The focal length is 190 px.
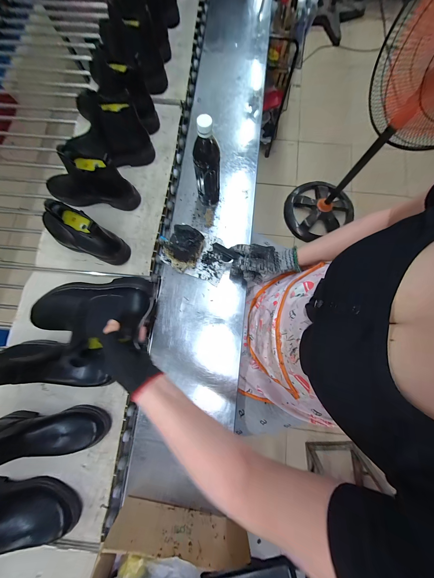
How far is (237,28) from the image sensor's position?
741 millimetres

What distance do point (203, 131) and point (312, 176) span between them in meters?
1.551

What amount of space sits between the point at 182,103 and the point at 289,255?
674 mm

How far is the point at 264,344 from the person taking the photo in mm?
417

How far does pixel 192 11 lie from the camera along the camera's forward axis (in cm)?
76.2

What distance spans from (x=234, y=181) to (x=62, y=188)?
0.483 metres

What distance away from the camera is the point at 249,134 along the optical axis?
59.6 cm

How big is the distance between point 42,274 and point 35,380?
0.997 feet

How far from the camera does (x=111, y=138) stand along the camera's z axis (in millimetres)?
546

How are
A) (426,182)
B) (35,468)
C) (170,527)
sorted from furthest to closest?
(426,182), (35,468), (170,527)

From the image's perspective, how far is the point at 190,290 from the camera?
51.3 cm

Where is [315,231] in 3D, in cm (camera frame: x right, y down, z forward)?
(65.7, -38.0, 128.0)

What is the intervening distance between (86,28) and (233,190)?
929 mm

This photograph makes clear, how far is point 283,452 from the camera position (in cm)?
100.7

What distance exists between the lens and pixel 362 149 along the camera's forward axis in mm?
1372

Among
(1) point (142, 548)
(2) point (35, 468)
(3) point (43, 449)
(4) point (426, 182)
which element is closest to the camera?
(1) point (142, 548)

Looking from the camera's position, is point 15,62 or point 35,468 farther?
point 15,62

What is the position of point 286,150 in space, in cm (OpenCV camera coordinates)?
(51.3, -102.6, 142.0)

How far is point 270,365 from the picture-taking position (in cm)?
39.5

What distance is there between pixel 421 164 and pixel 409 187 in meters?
0.144

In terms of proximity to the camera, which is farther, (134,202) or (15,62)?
(15,62)

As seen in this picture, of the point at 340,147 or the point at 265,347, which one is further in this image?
the point at 340,147

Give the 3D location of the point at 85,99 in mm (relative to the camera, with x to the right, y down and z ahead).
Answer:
(-320, -461, 469)
